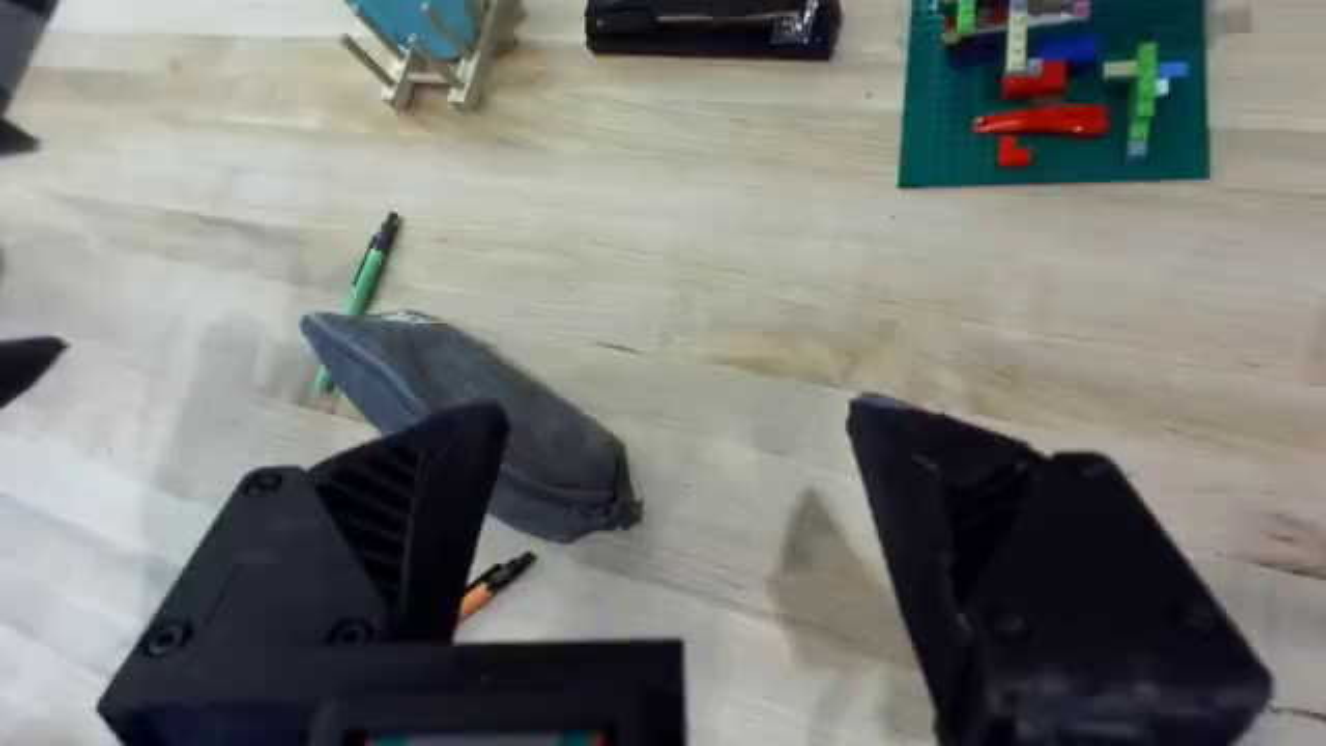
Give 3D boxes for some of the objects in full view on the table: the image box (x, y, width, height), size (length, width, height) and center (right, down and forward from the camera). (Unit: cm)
- dark gray pencil case: [300, 313, 340, 230], [20.7, 7.4, 9.6], [-11.2, 2.5, 46.1] cm

